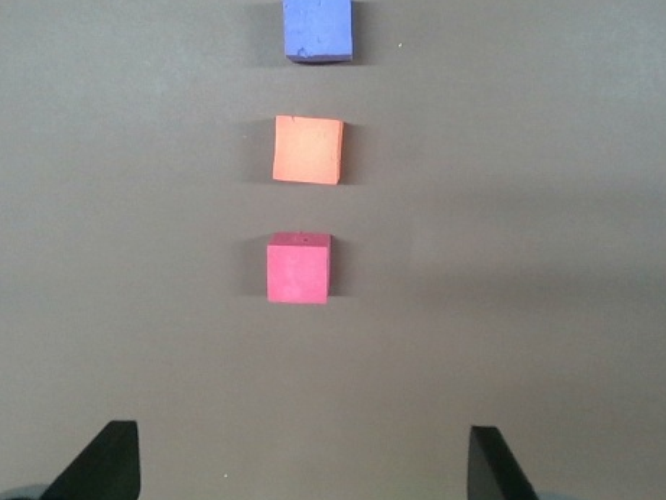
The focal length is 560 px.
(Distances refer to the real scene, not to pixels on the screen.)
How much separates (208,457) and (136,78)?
442mm

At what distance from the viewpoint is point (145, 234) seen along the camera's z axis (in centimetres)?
61.6

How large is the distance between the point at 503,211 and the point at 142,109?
396mm

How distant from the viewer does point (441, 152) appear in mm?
584

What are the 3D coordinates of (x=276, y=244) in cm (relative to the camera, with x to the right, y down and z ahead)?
(-5.6, -0.5, 55.7)

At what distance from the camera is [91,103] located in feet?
1.917

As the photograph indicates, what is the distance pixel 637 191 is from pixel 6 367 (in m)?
0.738

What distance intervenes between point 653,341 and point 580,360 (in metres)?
0.084

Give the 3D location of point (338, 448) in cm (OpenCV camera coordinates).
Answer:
(0.7, 23.7, 66.8)

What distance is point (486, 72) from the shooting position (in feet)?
1.847

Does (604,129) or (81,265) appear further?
(81,265)

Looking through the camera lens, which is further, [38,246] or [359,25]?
[38,246]

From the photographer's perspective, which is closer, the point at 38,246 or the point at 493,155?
the point at 493,155

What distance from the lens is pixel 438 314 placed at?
0.624 metres

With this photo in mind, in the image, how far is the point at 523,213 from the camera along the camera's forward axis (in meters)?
0.595

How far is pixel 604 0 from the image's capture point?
21.36 inches

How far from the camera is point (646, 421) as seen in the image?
646 millimetres

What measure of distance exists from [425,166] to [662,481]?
0.478m

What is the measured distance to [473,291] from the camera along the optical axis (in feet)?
2.023

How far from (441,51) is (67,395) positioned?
22.60 inches

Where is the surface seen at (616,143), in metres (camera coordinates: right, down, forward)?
(0.294, -0.110, 0.574)
